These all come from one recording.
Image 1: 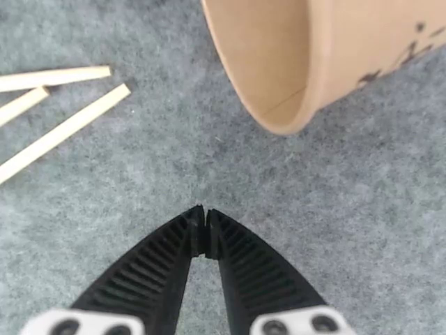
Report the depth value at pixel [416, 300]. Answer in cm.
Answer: About 14.8 cm
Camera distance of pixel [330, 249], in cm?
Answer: About 14.0 cm
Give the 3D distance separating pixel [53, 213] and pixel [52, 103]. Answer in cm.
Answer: About 4.5 cm
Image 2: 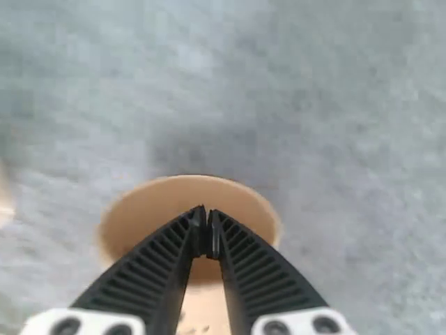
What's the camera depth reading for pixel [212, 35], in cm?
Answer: About 14.8 cm
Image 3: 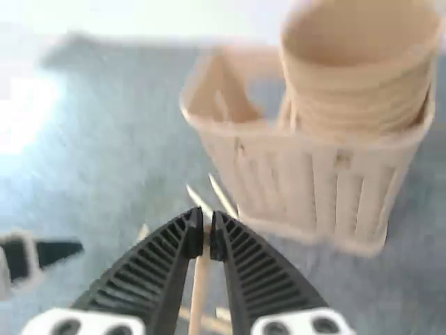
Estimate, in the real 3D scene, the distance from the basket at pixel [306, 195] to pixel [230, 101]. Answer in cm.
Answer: About 9.6 cm
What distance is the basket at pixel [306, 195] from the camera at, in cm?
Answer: About 24.3 cm
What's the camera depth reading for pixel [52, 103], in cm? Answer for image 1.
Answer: About 12.3 cm
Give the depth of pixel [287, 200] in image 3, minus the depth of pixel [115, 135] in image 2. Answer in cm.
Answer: 9.8 cm
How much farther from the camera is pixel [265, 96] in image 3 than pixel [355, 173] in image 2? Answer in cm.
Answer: 24.1 cm
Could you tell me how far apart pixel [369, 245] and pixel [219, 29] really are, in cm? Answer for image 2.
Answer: About 13.9 cm
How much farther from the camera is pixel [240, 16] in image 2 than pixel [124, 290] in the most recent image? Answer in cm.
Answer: 5.9 cm
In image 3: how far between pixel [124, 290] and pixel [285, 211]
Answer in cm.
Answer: About 21.1 cm
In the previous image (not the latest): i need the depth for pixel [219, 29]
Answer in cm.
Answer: About 14.7 cm
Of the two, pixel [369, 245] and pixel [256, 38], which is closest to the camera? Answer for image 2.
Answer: Pixel [256, 38]
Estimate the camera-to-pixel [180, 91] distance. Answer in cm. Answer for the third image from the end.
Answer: About 12.4 cm
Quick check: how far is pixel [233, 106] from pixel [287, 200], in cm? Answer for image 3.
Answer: About 9.0 cm
